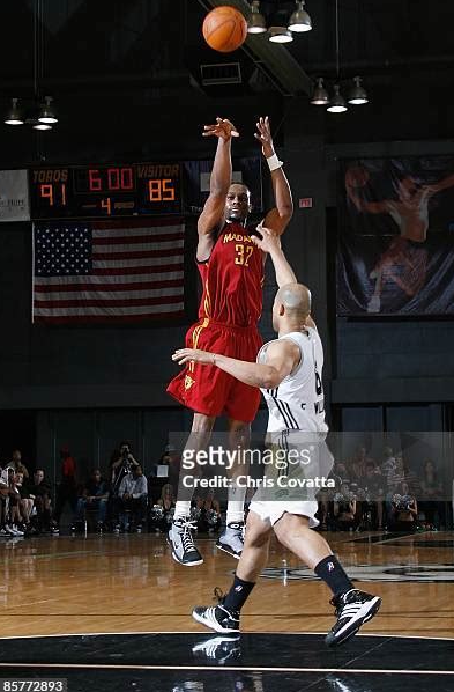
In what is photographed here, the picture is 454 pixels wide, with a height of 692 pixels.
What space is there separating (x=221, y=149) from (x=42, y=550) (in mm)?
10862

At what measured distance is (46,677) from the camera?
18.1ft

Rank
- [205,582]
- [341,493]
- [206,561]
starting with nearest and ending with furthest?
1. [205,582]
2. [206,561]
3. [341,493]

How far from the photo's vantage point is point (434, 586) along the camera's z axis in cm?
1027

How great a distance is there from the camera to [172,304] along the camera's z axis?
80.2ft

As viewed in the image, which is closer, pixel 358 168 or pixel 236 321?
pixel 236 321

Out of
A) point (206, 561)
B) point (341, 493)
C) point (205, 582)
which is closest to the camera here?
point (205, 582)

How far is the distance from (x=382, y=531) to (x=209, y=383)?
13860mm

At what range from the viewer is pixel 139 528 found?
73.0 ft

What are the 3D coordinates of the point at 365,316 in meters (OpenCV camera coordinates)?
(2.93, -0.62, 23.38)

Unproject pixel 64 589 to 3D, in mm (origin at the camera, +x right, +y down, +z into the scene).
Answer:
(-1528, 2282, 10369)

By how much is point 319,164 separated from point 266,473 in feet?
59.8

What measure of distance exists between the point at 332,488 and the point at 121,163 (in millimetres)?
8750

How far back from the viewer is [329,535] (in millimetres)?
19900

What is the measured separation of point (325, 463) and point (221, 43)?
149 inches

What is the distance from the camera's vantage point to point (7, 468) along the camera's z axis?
70.0ft

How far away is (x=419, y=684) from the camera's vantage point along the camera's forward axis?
5.22m

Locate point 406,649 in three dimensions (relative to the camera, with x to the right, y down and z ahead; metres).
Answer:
(1.04, 1.76, 6.40)

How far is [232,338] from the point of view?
7645 millimetres

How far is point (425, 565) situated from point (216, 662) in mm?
7422

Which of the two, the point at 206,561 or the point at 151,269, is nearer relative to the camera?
the point at 206,561

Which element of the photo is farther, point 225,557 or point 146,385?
point 146,385

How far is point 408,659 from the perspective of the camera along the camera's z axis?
19.8 feet
